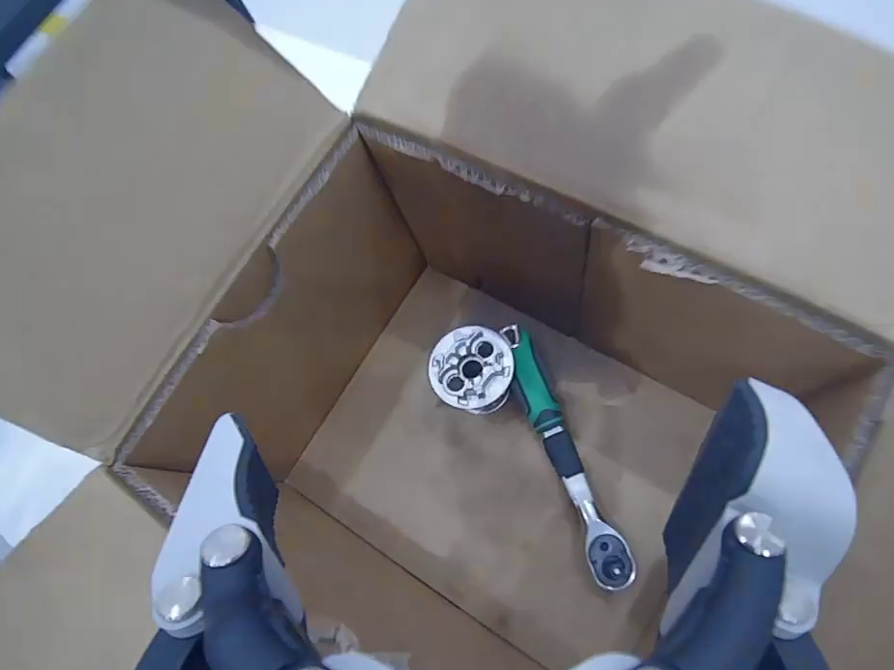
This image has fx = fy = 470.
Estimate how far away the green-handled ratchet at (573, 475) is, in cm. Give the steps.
True size ≈ 20.3 cm
Edges: (510, 324), (622, 589)
Size in the image = √((622 − 510)² + (589 − 324)²) = 288 px
Depth = focal length × true size / size in the image = 470 × 20.3 / 288 = 33.1 cm
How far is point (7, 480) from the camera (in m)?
0.40
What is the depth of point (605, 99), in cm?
22.5
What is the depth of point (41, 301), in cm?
20.6
